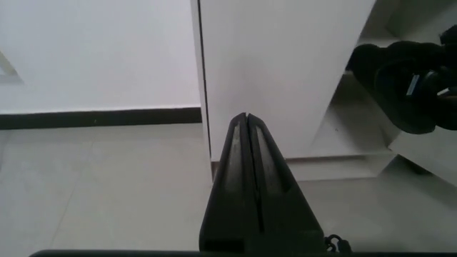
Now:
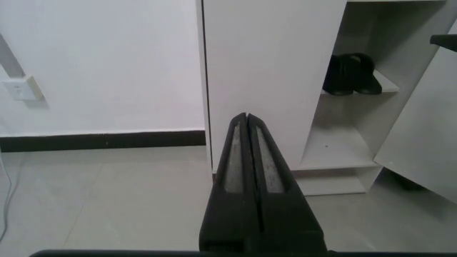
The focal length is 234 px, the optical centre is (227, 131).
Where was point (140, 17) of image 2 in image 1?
out of view
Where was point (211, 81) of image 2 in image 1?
[210, 62]
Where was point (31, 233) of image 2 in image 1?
[20, 222]
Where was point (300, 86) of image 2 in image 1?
[320, 68]
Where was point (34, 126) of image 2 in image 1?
[10, 103]
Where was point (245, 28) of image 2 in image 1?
out of view
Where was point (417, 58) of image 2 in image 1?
out of view
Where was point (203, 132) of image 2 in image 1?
[200, 110]
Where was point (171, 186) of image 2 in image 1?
[167, 170]
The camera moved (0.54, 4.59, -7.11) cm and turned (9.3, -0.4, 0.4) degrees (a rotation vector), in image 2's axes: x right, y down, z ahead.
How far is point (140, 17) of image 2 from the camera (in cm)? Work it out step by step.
Same point in image 1: out of view, so can't triangulate
Estimated depth ≈ 55.1 cm
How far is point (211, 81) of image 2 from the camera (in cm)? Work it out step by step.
Same point in image 1: (210, 62)
Lens distortion: small
Without the rotation = (210, 62) rotated by (-9.3, 0.4, -0.4) degrees = (212, 102)
Disparity in y = 102 - 81 = 21 px
Pixels from centre = 102 - 131 = -29 px
Depth = (focal length * move down - pixels from centre * move ahead) / disparity = (234 * 4.59 - (-29) * (-7.11)) / 21 = (1074.06 - 206.19) / 21 = 867.87 / 21 = 41.3 cm
